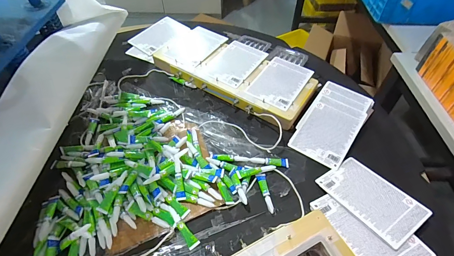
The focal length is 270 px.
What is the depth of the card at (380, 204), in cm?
50.3
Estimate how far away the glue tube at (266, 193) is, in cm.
51.8
